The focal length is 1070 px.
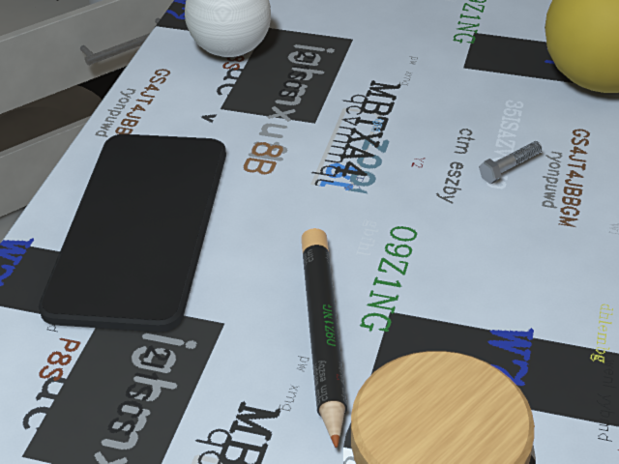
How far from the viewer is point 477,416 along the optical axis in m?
0.347

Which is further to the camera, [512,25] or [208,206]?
[512,25]

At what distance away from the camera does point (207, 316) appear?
54.3 centimetres

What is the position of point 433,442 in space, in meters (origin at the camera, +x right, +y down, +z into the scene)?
(0.040, 0.067, 0.339)

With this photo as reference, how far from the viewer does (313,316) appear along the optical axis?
525 millimetres

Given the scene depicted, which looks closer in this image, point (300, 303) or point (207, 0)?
point (300, 303)

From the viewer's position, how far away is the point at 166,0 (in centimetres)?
138.3

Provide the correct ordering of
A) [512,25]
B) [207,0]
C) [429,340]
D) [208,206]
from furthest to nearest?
[512,25], [207,0], [208,206], [429,340]

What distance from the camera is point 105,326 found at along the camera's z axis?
1.757 feet

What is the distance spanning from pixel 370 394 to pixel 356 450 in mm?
20

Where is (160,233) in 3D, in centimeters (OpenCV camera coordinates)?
(-8.1, 0.1, 57.8)

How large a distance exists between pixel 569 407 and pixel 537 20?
0.342m

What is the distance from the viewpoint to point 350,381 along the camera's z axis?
510 millimetres

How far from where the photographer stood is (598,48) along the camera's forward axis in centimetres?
63.4

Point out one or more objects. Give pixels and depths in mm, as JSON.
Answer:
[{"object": "marker", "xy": [324, 333], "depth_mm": 514}, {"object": "bolt", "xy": [508, 161], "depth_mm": 616}, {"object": "phone", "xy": [136, 235], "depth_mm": 578}]

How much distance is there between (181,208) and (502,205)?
7.10 inches

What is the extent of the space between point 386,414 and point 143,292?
0.228 metres

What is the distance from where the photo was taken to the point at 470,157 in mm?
635
